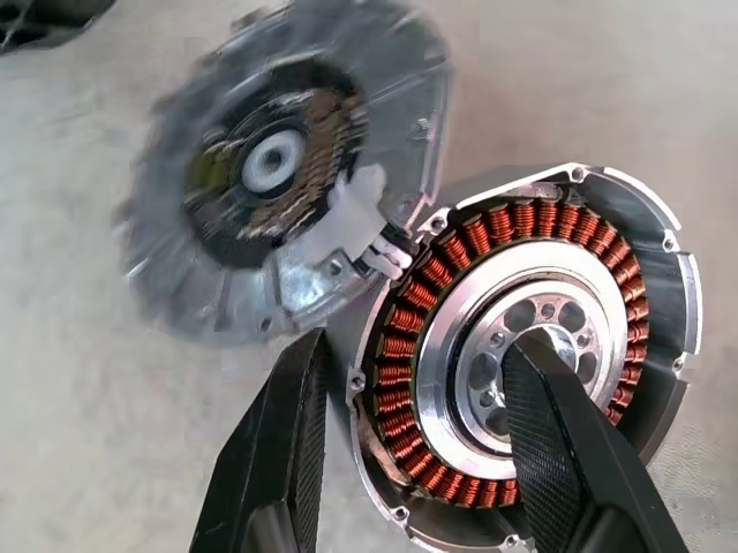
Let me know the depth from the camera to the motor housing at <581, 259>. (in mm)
99 millimetres
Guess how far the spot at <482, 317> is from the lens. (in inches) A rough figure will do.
4 inches
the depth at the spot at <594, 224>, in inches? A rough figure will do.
4 inches
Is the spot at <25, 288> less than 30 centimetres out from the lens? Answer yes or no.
yes
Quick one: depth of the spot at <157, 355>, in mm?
160 millimetres
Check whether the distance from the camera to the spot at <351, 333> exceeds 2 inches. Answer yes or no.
yes
